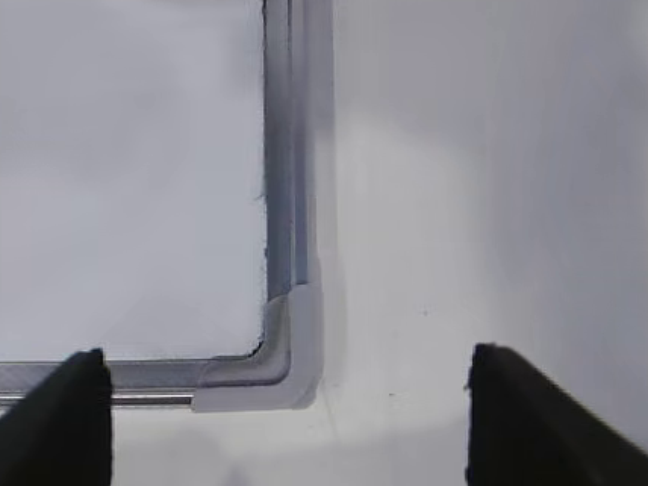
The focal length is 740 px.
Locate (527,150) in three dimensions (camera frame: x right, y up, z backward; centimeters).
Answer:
(8.8, 4.0, -32.6)

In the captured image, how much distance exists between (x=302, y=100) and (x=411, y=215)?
69 millimetres

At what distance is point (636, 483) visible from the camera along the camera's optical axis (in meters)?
0.08

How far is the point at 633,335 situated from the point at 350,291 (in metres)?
0.12

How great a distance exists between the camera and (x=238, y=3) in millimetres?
322

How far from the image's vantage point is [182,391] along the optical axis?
0.937ft

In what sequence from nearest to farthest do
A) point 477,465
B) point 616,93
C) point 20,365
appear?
point 477,465, point 20,365, point 616,93

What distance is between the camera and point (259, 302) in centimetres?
29.9

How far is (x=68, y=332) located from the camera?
296mm

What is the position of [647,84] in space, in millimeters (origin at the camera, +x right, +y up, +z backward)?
(141, 70, -333)

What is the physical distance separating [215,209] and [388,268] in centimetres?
7.7

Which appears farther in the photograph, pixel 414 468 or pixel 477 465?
pixel 414 468

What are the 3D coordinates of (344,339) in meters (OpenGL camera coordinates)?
(0.008, -0.040, -0.309)

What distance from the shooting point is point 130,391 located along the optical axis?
0.29 meters

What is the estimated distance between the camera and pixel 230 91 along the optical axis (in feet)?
1.04

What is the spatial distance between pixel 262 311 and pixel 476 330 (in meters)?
0.09

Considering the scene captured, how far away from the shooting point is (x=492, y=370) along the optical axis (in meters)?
0.11

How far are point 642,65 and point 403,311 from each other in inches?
6.00

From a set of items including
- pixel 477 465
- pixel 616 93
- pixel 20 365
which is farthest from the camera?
pixel 616 93

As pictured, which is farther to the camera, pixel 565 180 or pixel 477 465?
pixel 565 180

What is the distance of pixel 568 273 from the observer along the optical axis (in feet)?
1.04

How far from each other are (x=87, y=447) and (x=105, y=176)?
0.715 ft

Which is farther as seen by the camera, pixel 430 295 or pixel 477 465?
pixel 430 295
